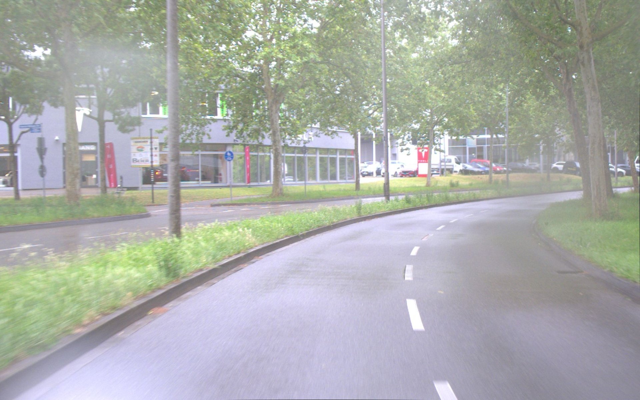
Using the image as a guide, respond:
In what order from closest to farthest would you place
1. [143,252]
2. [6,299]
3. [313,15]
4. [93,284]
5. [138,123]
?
[6,299] < [93,284] < [143,252] < [138,123] < [313,15]

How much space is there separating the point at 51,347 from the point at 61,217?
2640 centimetres

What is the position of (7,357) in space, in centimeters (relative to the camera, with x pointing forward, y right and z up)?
(831, -226, -117)

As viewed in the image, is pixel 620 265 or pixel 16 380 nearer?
pixel 16 380

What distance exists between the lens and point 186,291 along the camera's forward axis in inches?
575

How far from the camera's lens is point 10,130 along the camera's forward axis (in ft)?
248

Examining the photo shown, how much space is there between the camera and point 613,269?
62.5 feet

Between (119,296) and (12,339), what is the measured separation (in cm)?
331

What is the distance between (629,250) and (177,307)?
11.1m

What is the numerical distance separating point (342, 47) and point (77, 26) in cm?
2472

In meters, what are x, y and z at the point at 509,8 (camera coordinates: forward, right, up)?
(38.02, 6.37, 6.21)

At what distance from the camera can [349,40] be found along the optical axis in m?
65.7

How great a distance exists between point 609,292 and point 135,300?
24.5 feet

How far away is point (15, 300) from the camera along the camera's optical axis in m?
10.5

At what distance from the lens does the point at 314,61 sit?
59.0m

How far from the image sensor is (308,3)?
2664 inches

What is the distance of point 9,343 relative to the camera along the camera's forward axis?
8.77 m

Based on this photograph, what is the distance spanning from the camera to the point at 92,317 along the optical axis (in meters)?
10.6

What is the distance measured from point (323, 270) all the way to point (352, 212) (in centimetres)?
2125

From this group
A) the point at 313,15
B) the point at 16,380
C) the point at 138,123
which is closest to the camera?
the point at 16,380

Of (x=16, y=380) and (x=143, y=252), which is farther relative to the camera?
(x=143, y=252)

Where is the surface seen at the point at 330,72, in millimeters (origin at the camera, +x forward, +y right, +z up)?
(71501, 762, 7675)

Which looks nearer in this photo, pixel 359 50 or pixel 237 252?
pixel 237 252
